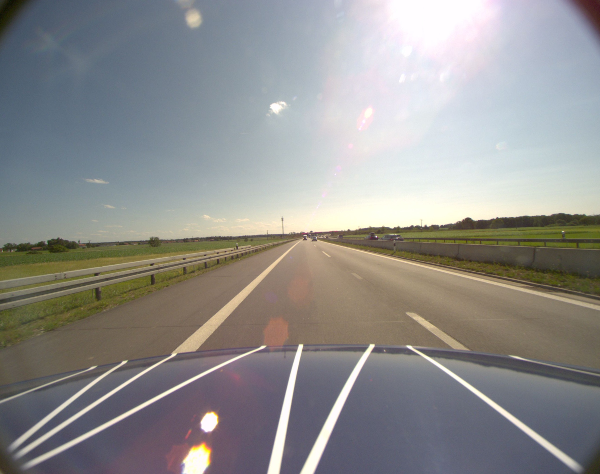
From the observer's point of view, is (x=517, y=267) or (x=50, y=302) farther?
(x=517, y=267)

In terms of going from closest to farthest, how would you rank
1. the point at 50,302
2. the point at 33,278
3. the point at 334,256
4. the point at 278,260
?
1. the point at 50,302
2. the point at 278,260
3. the point at 334,256
4. the point at 33,278

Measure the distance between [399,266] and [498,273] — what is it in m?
3.84

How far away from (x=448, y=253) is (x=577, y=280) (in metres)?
5.62

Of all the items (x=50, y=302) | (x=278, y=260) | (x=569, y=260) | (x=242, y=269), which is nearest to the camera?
(x=50, y=302)

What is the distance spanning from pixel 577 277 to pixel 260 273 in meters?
10.6

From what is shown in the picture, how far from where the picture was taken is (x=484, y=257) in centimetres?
934

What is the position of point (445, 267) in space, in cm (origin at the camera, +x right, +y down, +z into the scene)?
(685, 133, 998)

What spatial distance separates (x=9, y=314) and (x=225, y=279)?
17.2ft

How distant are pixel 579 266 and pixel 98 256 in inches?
3917

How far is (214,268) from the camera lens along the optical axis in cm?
1251

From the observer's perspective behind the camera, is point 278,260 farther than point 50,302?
Yes

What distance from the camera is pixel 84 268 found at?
39350mm

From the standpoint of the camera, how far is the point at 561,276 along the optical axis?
252 inches

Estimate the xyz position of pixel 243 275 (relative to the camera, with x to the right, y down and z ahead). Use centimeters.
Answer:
(-261, 165, 947)

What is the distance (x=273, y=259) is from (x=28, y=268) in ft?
219

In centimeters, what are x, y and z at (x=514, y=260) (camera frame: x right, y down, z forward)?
(809, 79, 799)

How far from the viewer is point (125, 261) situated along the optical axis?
158 ft

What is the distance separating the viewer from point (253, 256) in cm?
1936

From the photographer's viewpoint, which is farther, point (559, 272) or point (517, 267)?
point (517, 267)

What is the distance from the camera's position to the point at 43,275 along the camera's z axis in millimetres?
35376

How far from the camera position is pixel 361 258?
1521cm

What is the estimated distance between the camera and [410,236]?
2097cm
